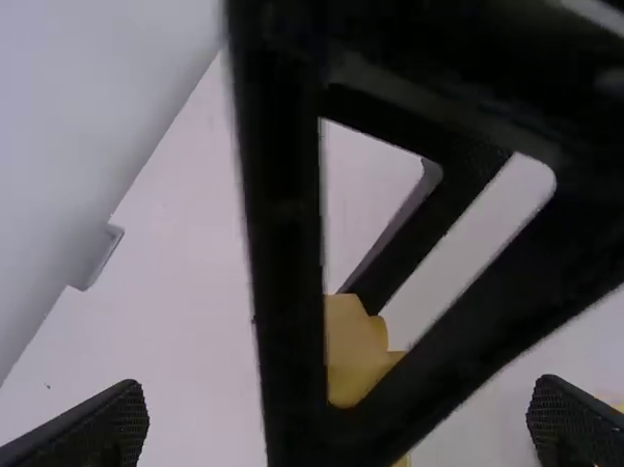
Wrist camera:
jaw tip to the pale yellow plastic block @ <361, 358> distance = 3.5 centimetres
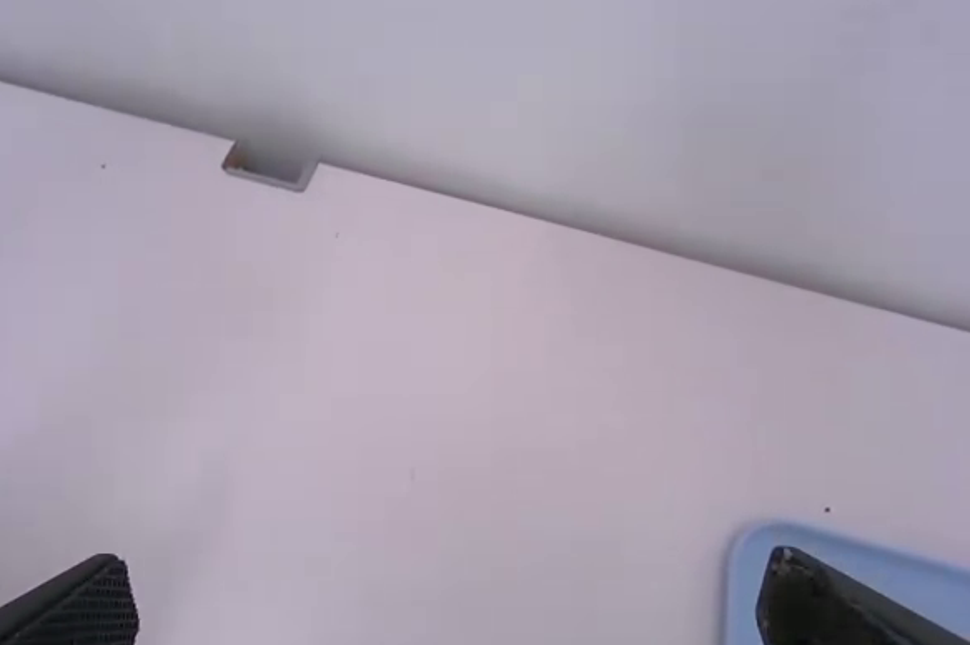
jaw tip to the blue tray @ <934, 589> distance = 41.0 centimetres
